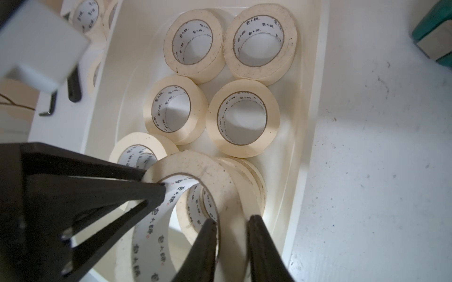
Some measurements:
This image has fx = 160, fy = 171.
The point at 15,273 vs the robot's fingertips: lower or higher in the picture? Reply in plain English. The point at 15,273 is lower in the picture.
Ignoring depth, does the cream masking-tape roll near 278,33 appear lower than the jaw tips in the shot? No.
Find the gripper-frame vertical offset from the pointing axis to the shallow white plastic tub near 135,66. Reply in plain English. The TCP, moving up or down in the gripper frame to center on the shallow white plastic tub near 135,66, needs to go 6.9 centimetres up.
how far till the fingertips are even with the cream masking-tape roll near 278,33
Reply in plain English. Measured along the approach axis, the fingertips are short of the cream masking-tape roll near 278,33 by 24.7 centimetres.
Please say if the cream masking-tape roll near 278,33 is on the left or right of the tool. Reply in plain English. Relative to the gripper, the cream masking-tape roll near 278,33 is on the right.
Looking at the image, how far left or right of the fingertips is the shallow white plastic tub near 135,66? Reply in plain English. Centering the tool tip on the shallow white plastic tub near 135,66 calls for a sideways translation of 18.6 centimetres to the left.
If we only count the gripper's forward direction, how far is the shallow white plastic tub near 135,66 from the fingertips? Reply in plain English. The axial distance from the jaws to the shallow white plastic tub near 135,66 is 27.1 centimetres.
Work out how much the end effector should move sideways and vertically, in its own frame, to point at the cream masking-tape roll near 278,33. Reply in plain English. The in-plane displacement from the gripper axis to the cream masking-tape roll near 278,33 amounts to 7.8 centimetres to the right and 11.7 centimetres up.
